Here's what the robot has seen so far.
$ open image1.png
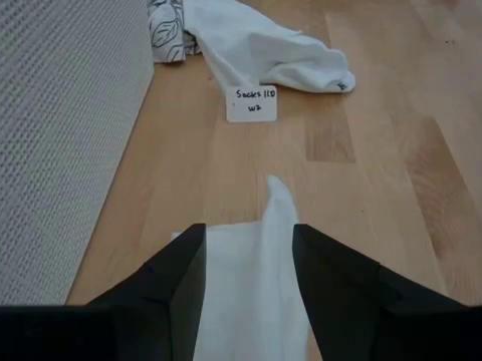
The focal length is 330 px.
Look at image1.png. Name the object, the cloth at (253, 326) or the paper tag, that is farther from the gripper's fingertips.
the paper tag
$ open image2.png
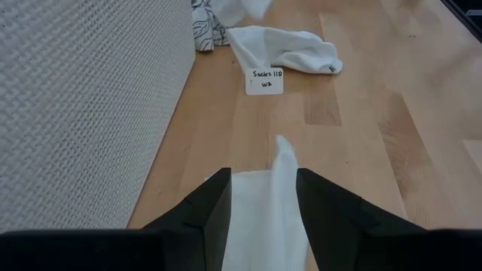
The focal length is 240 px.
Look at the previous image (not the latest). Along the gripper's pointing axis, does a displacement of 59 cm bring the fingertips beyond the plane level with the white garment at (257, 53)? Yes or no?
yes
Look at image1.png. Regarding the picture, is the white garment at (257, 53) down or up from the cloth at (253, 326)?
up
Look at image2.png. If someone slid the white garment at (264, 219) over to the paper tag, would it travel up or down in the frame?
up
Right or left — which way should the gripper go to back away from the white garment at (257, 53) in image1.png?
left
